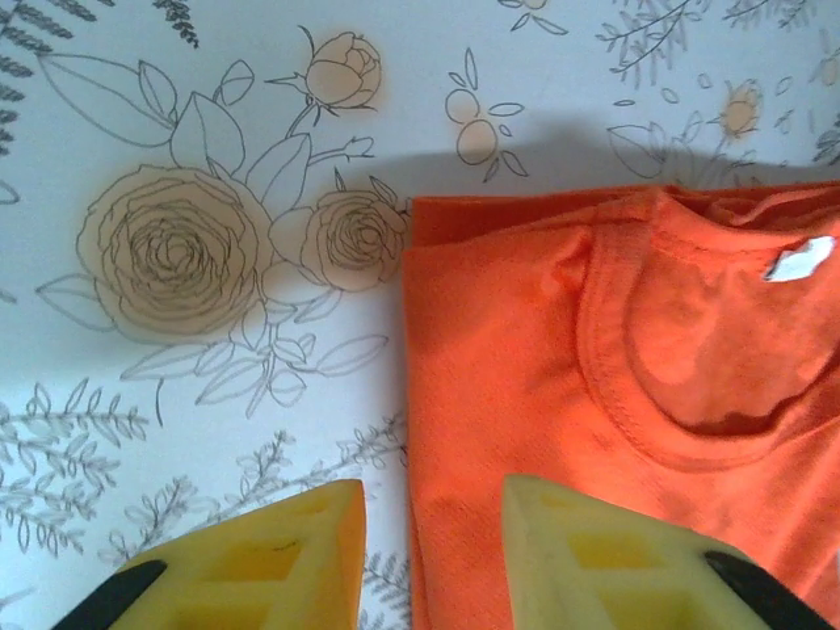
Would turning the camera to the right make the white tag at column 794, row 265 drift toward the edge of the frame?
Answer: No.
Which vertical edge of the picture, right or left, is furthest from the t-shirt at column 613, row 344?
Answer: Left.
